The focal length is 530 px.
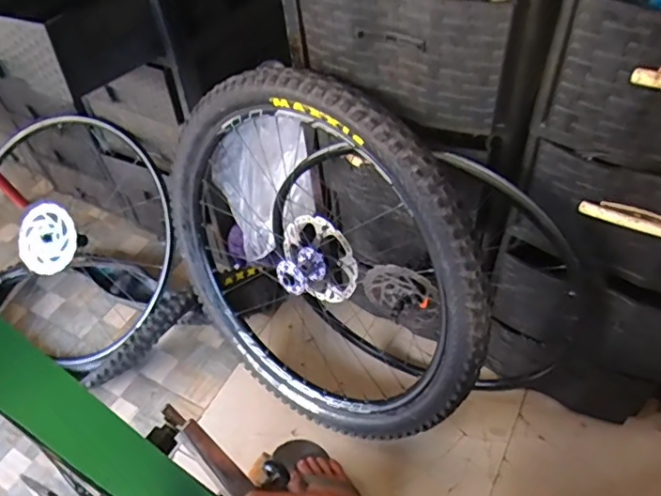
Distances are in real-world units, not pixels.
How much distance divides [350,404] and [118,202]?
0.904 m

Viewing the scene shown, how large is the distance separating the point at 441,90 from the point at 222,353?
0.822 m

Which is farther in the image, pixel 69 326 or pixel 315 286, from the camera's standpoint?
pixel 69 326

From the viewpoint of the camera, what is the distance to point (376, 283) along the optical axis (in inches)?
37.72

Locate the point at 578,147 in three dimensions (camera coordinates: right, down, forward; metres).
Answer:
(0.330, -0.134, 0.699)

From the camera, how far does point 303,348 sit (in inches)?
48.26

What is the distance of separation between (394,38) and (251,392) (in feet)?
2.602

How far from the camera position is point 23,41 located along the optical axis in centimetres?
83.1

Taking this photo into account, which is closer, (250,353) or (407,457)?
(407,457)

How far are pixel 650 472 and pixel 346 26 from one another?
98.0 cm

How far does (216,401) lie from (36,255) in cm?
54.5

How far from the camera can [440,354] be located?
2.656 ft

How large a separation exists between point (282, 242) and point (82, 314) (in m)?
0.641

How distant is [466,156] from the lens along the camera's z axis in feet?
2.474

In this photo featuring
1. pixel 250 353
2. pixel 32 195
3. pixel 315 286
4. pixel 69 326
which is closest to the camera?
pixel 315 286

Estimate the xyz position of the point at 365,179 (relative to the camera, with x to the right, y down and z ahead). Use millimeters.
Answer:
(60, -116, 897)

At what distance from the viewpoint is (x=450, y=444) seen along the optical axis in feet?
3.483

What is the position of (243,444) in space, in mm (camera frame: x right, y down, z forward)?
(-182, 412, 1101)

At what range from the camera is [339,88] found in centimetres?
73.9

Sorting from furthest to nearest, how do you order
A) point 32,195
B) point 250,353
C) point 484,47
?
point 32,195 → point 250,353 → point 484,47

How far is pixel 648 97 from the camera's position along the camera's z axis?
0.597 m

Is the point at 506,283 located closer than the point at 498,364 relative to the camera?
Yes

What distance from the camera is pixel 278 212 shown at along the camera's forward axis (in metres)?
1.007
